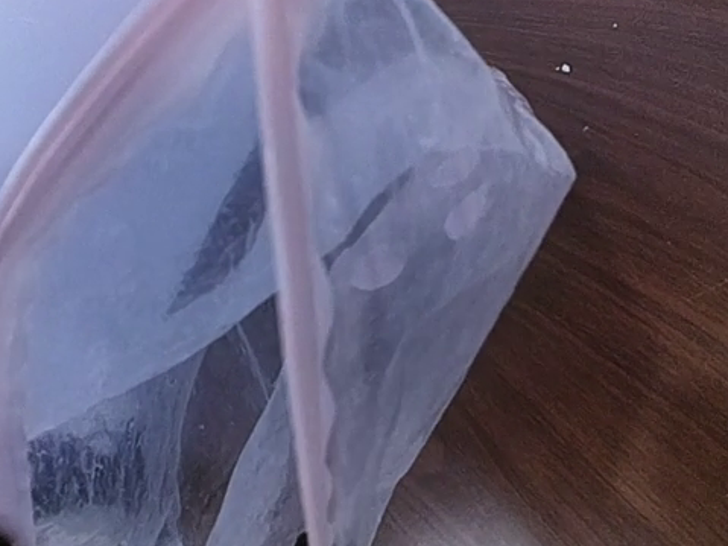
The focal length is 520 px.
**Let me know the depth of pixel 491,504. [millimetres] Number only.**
255

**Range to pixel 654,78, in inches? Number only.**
10.4

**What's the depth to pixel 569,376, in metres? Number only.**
0.252

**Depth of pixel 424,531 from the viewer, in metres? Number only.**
0.276

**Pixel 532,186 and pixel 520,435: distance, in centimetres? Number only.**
14.2

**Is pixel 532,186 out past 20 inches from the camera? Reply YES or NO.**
NO

